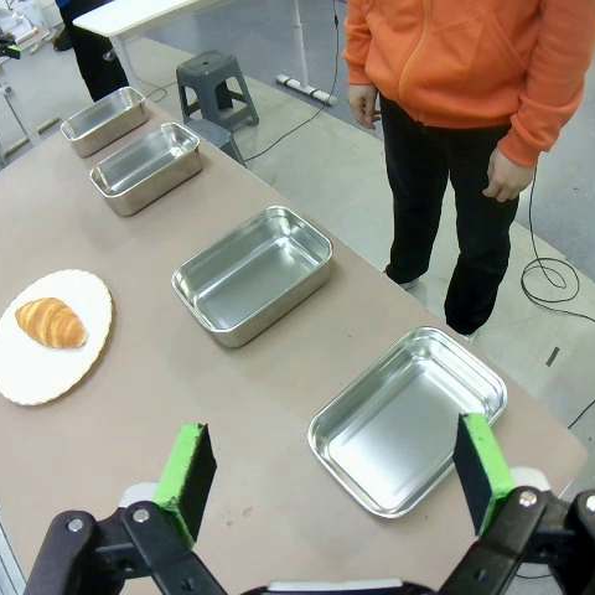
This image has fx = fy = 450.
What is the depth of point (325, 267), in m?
0.533
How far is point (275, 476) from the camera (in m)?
0.443
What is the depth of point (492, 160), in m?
0.756
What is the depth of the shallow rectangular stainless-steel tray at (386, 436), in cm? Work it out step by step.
Physical size ~ 18.5 cm
Edge pixels: (342, 484), (472, 355)
Size in pixels = sqrt((472 - 342)**2 + (484 - 355)**2) = 183 px
Depth = focal length * physical size / size in pixels = 450 * 18.5 / 183 = 45.5 cm
